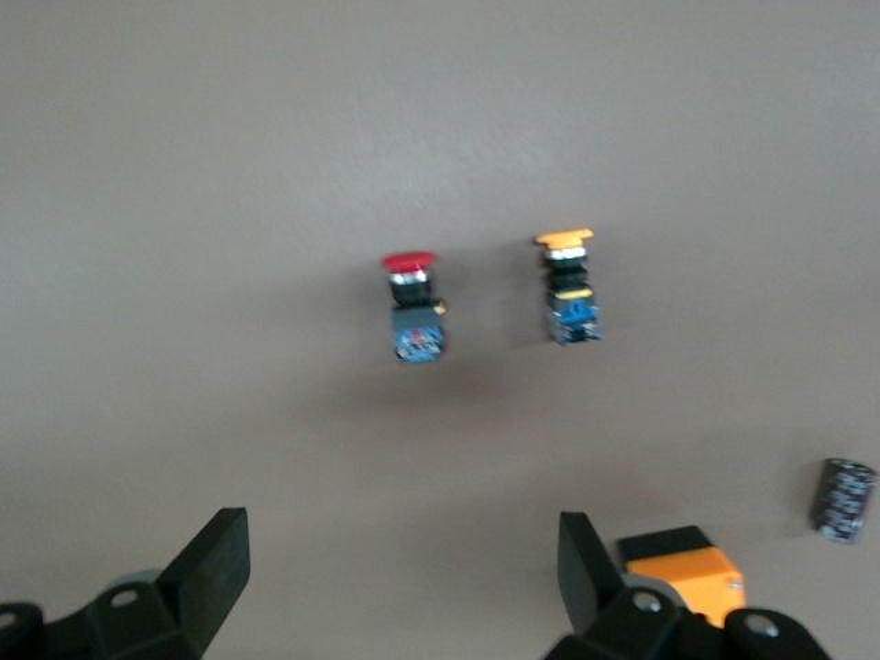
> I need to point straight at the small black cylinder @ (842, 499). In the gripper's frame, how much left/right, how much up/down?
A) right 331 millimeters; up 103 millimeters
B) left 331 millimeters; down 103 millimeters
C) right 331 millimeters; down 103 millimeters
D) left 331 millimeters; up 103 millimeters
C
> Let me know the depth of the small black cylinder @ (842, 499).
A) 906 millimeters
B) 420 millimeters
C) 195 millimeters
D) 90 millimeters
B
